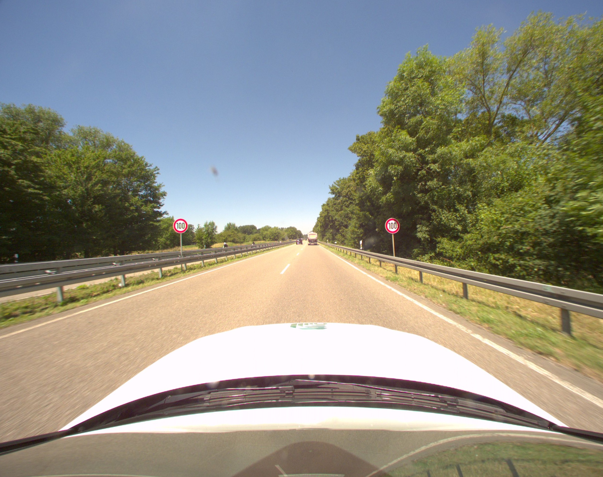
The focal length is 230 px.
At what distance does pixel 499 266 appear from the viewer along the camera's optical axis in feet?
22.7

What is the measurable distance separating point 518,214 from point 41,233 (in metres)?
35.1

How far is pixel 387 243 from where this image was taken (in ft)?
51.8

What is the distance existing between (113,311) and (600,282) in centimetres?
1026

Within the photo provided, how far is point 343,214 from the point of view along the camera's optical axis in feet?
121

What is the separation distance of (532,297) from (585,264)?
241 centimetres

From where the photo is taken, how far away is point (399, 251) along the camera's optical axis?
15.4m

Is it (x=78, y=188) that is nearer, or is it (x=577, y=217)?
(x=577, y=217)

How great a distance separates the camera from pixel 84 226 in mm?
22996

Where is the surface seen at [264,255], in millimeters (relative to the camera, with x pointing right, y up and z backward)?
(-4001, -1777, -21711)

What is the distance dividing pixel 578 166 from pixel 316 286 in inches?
251

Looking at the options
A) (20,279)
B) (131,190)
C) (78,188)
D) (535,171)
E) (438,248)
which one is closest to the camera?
(20,279)

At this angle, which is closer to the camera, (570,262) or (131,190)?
(570,262)

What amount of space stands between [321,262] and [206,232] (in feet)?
126

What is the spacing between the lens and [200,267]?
12.7m

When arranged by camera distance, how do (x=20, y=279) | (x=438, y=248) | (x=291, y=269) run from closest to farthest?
1. (x=20, y=279)
2. (x=438, y=248)
3. (x=291, y=269)

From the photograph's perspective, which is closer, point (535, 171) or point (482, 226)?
point (535, 171)

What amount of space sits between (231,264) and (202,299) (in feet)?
27.7

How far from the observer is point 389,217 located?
13.8 m

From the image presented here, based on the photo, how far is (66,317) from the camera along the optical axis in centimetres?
455

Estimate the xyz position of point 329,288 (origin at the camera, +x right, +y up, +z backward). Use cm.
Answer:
(73, -155, -693)

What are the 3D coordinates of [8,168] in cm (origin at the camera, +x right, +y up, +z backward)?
(-2259, 514, -1717)

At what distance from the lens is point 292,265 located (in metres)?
13.1
